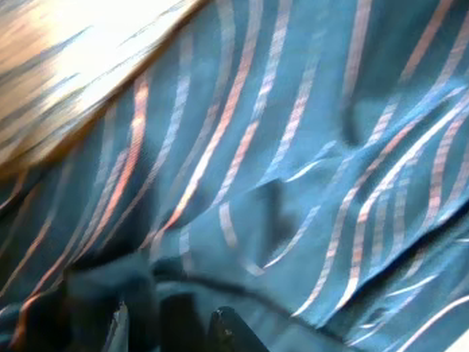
Estimate how far the fabric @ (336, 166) sits to the left or right of the gripper tips. Answer in meters. Right 0.047 m
gripper cam: up or down to line up with the fabric? Up
tcp to the fabric along the approach axis, how far
Answer in meters. 0.040 m
